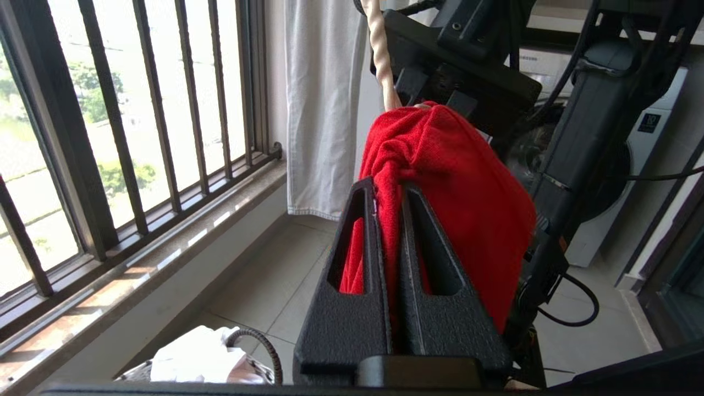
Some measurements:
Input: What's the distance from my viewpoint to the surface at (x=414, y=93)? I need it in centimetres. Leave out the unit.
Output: 22.8
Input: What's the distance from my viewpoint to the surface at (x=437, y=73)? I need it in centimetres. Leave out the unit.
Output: 22.7
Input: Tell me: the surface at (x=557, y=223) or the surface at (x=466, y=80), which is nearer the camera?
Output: surface at (x=466, y=80)
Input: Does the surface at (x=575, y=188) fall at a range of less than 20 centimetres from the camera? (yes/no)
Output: no
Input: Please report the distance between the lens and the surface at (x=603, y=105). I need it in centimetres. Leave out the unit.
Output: 34.6
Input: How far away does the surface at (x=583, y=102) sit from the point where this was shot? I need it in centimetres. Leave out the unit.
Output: 36.3
